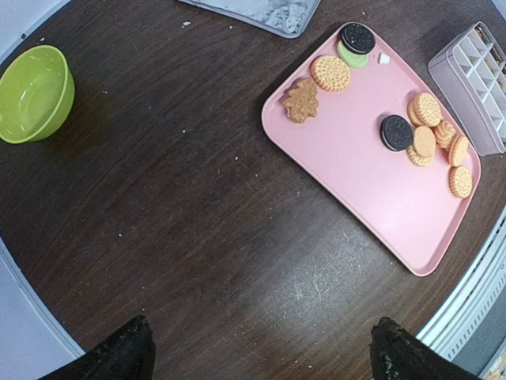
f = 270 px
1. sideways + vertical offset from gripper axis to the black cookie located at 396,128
16.5 cm right, 4.5 cm up.
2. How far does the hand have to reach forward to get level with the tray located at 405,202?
21.4 cm.
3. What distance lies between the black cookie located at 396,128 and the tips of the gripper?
29.5 cm.
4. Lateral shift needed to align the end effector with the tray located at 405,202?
18.2 cm right.
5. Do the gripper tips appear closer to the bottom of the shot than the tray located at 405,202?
Yes.
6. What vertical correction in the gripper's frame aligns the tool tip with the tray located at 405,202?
4.3 cm down.
